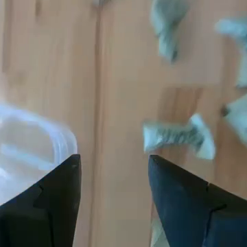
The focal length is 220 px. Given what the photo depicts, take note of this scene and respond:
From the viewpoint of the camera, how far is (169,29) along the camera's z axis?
0.580ft

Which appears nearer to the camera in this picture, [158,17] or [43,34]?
[158,17]

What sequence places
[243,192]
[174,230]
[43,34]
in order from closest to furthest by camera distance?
[174,230] < [243,192] < [43,34]

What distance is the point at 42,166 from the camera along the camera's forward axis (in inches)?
8.52

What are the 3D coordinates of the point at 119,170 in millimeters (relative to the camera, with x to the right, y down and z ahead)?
(-5, 41, 195)

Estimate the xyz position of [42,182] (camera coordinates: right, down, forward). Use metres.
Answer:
(-0.027, 0.020, 0.072)

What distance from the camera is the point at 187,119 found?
7.11 inches

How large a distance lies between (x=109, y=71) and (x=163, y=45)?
4.9cm

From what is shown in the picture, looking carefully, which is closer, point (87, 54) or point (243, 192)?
point (243, 192)

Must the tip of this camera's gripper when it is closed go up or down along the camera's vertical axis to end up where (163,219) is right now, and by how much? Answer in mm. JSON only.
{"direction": "down", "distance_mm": 18}

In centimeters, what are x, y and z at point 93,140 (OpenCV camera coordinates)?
(-2.8, 1.6, 20.2)

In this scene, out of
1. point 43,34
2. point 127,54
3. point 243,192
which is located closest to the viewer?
point 243,192

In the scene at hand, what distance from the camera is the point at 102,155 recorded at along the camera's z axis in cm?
19.9

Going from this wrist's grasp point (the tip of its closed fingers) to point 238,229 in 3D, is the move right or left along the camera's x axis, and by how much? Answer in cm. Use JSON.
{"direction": "right", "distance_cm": 2.9}

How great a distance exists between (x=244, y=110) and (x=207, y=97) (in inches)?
1.02

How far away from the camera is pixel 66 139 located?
0.684 feet

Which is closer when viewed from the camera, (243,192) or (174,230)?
(174,230)

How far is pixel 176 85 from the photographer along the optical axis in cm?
18.3

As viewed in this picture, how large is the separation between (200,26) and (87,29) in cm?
9.6

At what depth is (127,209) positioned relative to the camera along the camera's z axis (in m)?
0.193

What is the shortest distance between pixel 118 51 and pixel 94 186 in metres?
0.122

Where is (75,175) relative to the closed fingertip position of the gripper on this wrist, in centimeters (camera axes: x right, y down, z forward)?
(-1.4, 0.0, -2.7)

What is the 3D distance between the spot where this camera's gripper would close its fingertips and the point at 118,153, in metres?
0.086

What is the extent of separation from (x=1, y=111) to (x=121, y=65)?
0.467 ft

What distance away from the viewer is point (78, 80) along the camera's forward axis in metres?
0.206

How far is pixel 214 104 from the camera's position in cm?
17.6

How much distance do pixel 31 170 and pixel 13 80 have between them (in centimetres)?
9.9
